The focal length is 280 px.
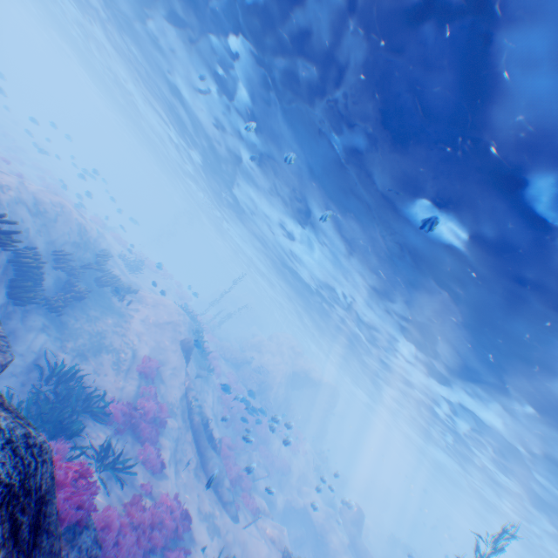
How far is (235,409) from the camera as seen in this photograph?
75.2ft

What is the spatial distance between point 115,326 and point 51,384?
5.47 meters

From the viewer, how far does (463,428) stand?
770 inches

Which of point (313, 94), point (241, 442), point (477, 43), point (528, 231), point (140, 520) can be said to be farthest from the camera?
point (241, 442)

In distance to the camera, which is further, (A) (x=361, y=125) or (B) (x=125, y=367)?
(B) (x=125, y=367)

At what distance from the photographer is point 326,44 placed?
7.48 m

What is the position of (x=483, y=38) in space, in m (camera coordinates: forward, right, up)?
(4.95, 3.63, 4.26)

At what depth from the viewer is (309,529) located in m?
22.9

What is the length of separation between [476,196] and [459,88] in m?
2.61

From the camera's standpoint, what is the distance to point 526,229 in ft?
21.9

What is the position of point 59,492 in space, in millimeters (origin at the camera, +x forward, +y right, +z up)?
(4754, -3736, -3632)

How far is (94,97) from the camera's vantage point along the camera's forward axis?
189ft

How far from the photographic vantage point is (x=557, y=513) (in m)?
16.7

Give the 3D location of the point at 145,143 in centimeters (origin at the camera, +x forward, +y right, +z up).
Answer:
(4600, -2207, 2235)

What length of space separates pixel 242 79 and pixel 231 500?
18942mm

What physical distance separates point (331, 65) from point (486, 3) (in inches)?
157

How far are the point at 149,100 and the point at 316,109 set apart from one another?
23.3 m

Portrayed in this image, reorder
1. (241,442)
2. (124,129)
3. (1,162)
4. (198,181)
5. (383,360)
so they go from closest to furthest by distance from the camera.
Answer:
(1,162), (241,442), (383,360), (198,181), (124,129)

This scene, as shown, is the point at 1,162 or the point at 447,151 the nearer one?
the point at 447,151

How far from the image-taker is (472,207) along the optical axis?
24.2ft

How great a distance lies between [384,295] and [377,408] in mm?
37378

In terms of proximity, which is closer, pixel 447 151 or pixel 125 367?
pixel 447 151

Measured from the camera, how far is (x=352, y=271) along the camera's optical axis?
16.1 metres
